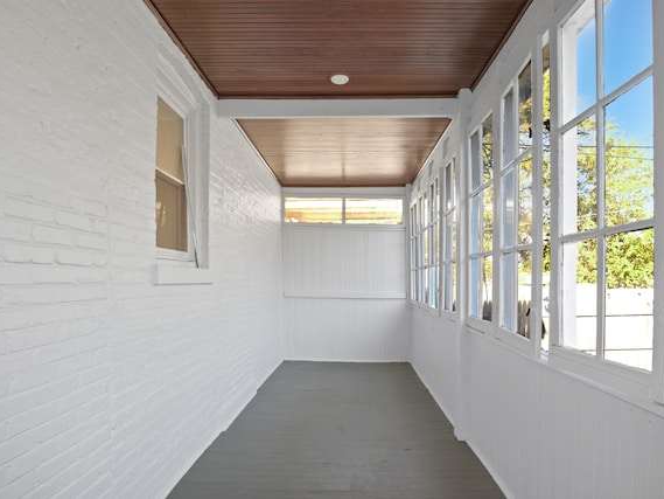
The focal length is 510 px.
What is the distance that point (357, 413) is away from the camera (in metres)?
4.88

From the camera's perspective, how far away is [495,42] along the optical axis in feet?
10.4

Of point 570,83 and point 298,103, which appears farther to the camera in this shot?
point 298,103

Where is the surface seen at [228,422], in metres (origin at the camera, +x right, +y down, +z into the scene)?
(-0.92, 1.52, 4.46)

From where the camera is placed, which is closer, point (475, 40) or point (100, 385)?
point (100, 385)

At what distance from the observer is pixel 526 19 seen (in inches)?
107

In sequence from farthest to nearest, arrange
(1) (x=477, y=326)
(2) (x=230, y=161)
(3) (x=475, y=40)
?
1. (2) (x=230, y=161)
2. (1) (x=477, y=326)
3. (3) (x=475, y=40)

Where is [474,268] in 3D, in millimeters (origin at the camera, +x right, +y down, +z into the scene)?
(1142, 150, 4060)

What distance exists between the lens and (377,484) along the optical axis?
3.24 meters

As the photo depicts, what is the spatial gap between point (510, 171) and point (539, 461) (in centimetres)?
165

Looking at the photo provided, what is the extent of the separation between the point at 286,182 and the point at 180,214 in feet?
14.3

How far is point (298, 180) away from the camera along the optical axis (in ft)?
25.0

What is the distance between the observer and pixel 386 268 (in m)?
7.98

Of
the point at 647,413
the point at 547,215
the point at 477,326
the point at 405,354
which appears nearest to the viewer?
the point at 647,413

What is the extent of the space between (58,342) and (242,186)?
3413mm

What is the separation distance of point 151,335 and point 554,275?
209cm

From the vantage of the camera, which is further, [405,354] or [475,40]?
[405,354]

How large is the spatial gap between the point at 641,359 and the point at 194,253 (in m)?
2.92

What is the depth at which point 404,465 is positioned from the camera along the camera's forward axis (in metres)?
3.56

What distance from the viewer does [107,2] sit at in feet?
7.48

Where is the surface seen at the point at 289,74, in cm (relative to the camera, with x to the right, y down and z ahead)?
(-31, -128, 370)

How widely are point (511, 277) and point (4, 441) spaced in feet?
8.58

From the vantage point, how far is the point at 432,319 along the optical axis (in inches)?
230
